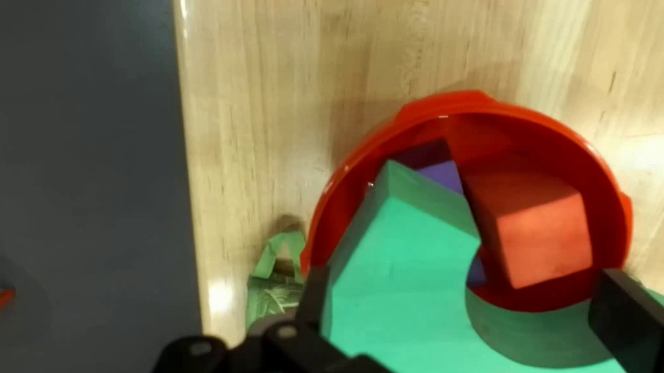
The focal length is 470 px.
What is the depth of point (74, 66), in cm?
117.6
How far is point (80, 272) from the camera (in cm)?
144.0
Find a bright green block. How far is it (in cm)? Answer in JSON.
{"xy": [399, 299], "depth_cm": 17.3}
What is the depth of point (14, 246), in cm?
140.5
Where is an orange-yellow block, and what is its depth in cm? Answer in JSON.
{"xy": [526, 204], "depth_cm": 20.1}
